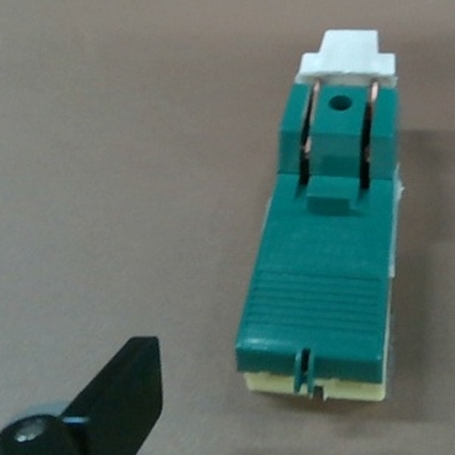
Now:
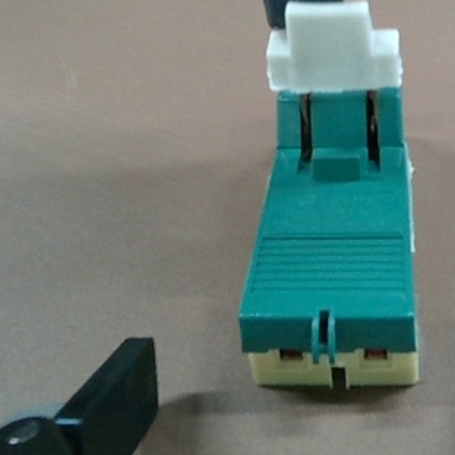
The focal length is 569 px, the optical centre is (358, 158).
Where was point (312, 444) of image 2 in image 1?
[291, 446]
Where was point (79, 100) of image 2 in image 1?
[97, 71]
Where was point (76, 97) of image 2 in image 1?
[94, 68]
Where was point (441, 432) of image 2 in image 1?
[398, 446]
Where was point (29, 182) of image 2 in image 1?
[53, 164]
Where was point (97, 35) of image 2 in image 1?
out of view
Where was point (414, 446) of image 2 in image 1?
out of view
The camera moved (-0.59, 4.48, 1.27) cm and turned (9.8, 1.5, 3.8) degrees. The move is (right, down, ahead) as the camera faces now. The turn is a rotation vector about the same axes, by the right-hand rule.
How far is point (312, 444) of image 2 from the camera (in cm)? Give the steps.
Match in image 1: (291, 446)
Lens distortion: small
Without the rotation = (291, 446) rotated by (-9.8, -1.5, -3.8) degrees = (292, 587)
Shift in y = 587 − 444 = 143 px
Pixels from centre = 587 − 158 = 429 px
Depth = (focal length × move down − pixels from centre × move ahead) / shift = (569 × 4.48 − 429 × 1.27) / 143 = (2549.12 − 544.83) / 143 = 2004.29 / 143 = 14.0 cm
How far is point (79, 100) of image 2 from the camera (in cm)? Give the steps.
Match in image 1: (97, 71)
Lens distortion: small
Without the rotation = (97, 71) rotated by (-9.8, -1.5, -3.8) degrees = (79, 186)
Shift in y = 186 − 100 = 86 px
Pixels from centre = 186 − 158 = 28 px
Depth = (focal length × move down − pixels from centre × move ahead) / shift = (569 × 4.48 − 28 × 1.27) / 86 = (2549.12 − 35.56) / 86 = 2513.56 / 86 = 29.2 cm
